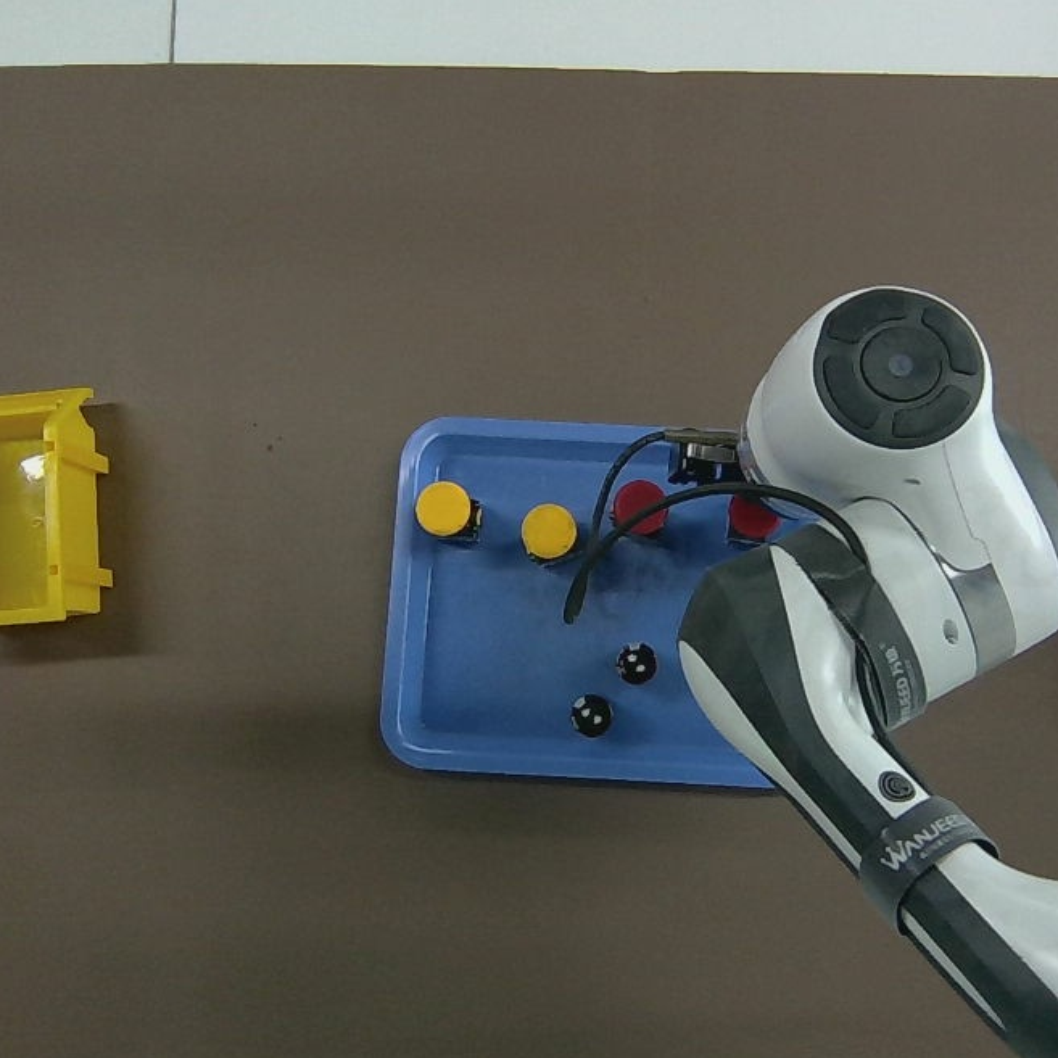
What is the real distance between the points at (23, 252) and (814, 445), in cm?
72.4
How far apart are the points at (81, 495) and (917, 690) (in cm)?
64.9
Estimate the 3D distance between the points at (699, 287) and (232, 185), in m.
0.39
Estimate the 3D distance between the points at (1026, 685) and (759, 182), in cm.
44.8
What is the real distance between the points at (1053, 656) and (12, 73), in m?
0.96
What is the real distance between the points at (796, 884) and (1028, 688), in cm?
23.2
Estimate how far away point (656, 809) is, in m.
0.84
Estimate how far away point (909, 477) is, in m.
0.45
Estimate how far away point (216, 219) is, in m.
0.89
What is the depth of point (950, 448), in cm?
44.1
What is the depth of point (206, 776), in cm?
83.9
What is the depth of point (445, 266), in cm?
88.4
